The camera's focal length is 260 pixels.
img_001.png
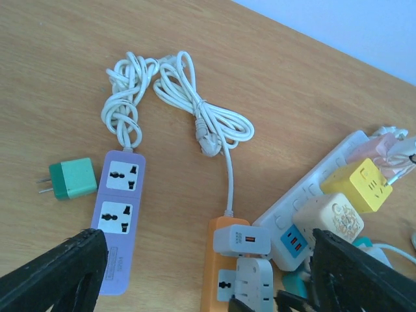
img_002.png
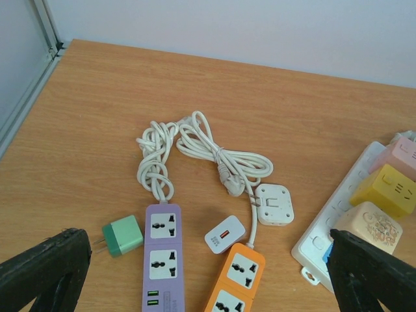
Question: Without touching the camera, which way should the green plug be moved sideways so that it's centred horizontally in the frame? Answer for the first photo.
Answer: right

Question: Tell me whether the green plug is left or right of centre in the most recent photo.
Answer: left

